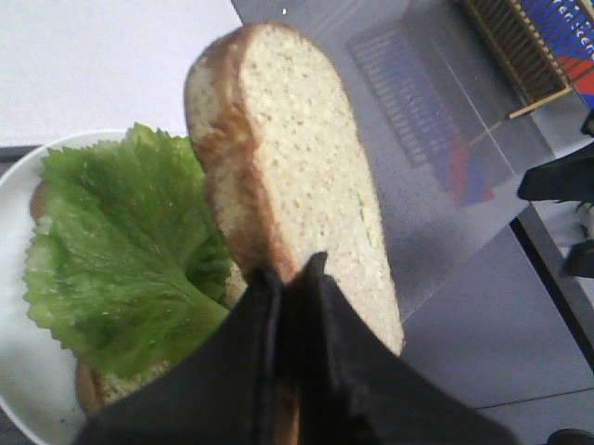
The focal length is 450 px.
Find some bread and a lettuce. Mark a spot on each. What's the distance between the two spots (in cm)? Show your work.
Bread: at (290, 190), depth ≈ 12.3 cm
Lettuce: at (126, 273), depth ≈ 21.4 cm
Gap in the image plane ≈ 8.6 cm
Depth gap = 21.4 - 12.3 = 9.1 cm
Total distance = sqrt(gap in the image plane^2 + depth gap^2) = sqrt(8.6^2 + 9.1^2) = 12.5 cm
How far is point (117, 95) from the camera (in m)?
0.300
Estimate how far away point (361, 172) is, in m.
0.177
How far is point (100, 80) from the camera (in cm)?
29.7
